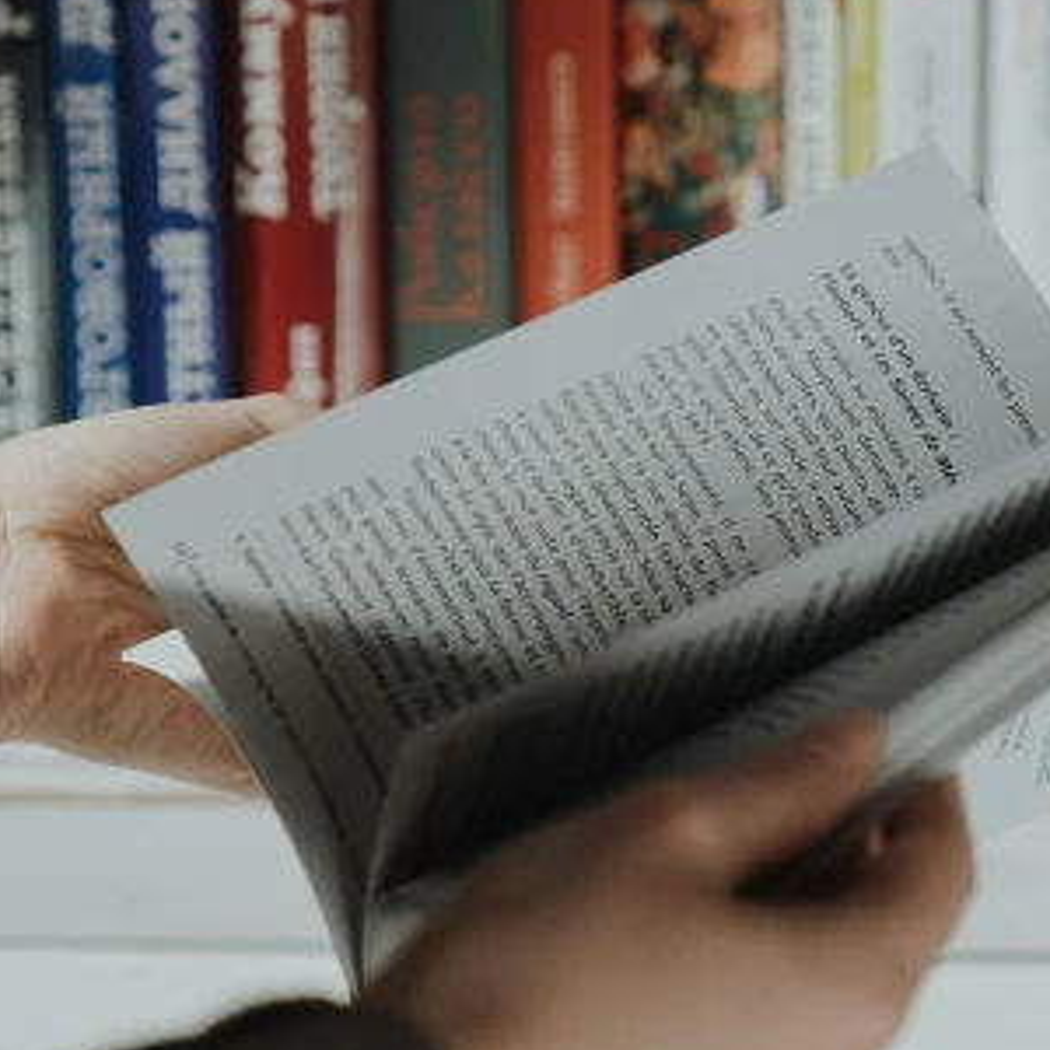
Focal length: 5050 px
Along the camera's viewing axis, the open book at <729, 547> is 913 mm out.
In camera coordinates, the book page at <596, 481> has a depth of 907 mm.
